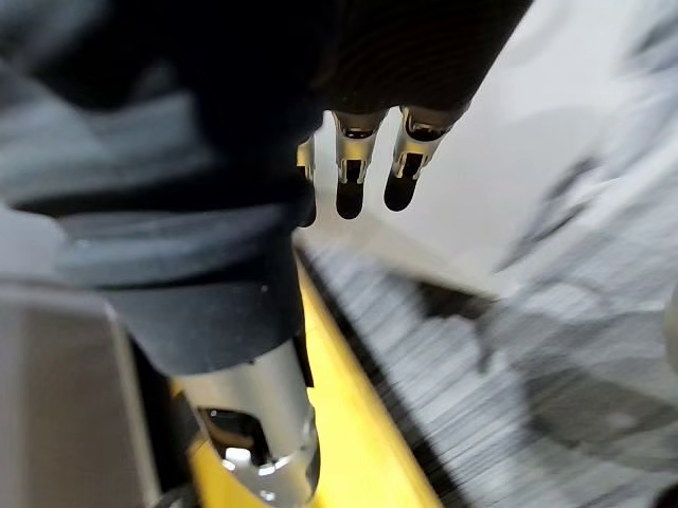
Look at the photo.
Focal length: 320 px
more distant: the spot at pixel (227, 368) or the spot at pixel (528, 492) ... The spot at pixel (528, 492).
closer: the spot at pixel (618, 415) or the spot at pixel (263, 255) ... The spot at pixel (263, 255).
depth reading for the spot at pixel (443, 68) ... 6.6 centimeters.
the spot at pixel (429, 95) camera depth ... 7.3 centimeters.
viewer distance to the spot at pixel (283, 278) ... 6.9 centimeters.
